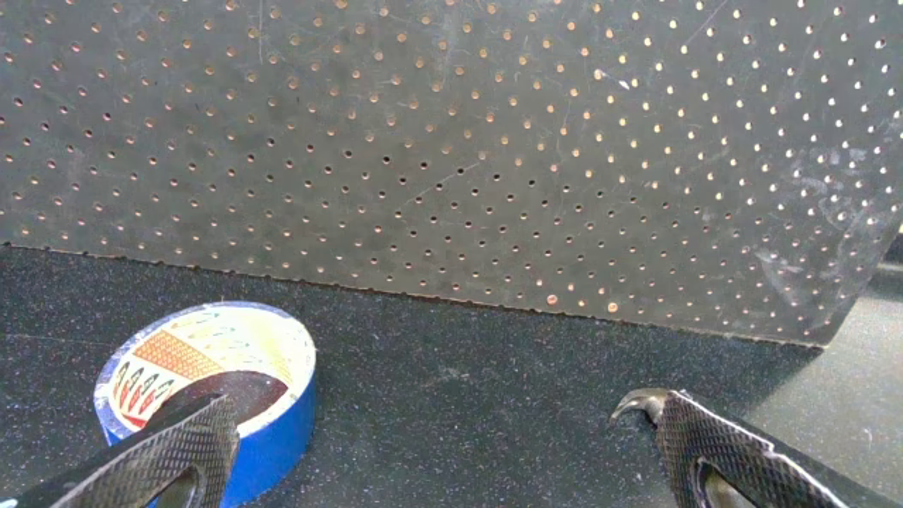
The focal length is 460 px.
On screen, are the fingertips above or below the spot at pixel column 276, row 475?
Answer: above
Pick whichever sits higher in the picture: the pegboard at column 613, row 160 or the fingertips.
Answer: the pegboard at column 613, row 160
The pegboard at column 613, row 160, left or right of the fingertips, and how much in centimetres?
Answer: right: 11.1
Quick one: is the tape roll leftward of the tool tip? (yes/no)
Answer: yes
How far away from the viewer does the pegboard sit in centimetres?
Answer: 32.6
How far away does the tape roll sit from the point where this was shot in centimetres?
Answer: 25.4
